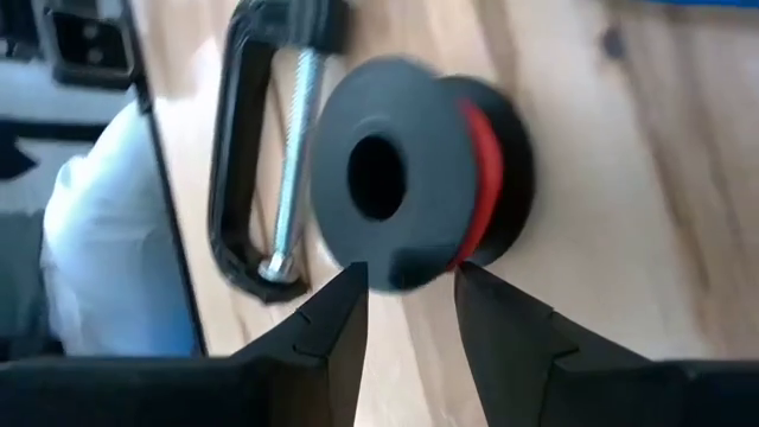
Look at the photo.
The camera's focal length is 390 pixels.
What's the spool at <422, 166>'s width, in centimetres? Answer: 7.2 cm wide.
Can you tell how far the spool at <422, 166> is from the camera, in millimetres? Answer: 104 mm.
